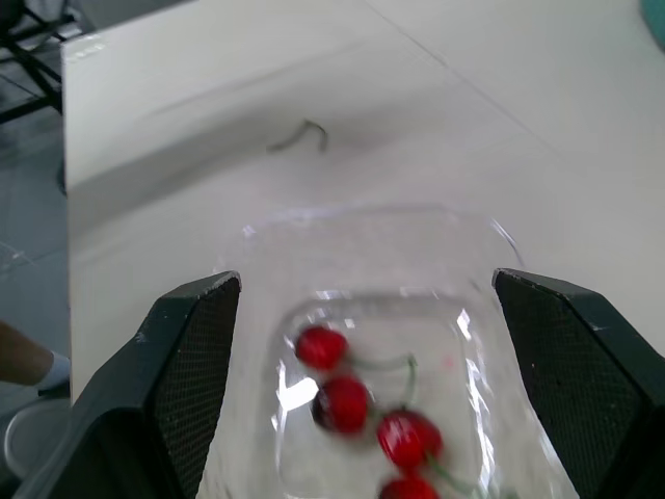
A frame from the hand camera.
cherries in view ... Yes
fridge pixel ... Not in view
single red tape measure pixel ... Not found
